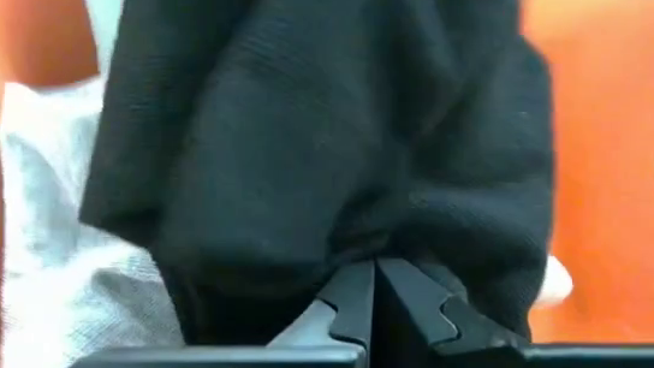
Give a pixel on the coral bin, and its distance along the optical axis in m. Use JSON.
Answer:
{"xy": [620, 98], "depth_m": 0.132}

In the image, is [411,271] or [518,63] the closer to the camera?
[411,271]

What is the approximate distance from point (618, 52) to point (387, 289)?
0.118m

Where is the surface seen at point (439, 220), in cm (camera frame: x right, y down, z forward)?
(2.8, 0.9, 9.5)

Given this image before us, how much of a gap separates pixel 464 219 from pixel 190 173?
0.213 ft

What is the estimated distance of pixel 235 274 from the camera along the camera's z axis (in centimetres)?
8.4

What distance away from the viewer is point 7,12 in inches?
3.69

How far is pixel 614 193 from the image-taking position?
0.453 ft

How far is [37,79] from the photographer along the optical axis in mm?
105

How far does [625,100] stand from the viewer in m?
0.131

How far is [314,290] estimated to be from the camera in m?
0.090

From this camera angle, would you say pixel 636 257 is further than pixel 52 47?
Yes

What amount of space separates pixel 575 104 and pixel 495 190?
2.90 inches

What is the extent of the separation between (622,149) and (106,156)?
0.532 feet

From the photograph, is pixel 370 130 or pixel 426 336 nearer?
pixel 426 336

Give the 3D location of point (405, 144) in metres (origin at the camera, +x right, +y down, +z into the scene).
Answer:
(0.020, -0.010, 0.099)

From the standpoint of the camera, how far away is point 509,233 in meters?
0.096

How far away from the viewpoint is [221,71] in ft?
0.285
